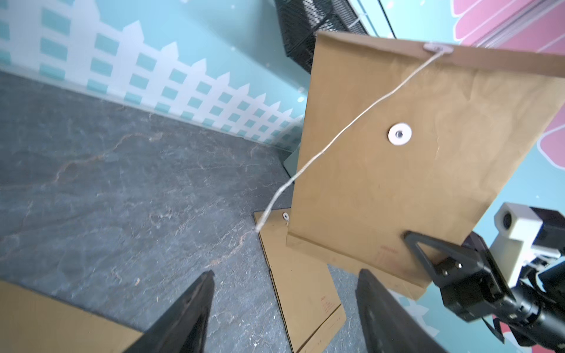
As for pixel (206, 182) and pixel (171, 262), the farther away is pixel (206, 182).
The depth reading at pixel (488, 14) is 58.5 cm.
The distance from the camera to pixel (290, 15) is 30.2 cm.
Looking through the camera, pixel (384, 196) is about 27.2 cm away.
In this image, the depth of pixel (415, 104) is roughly 20.9 cm.
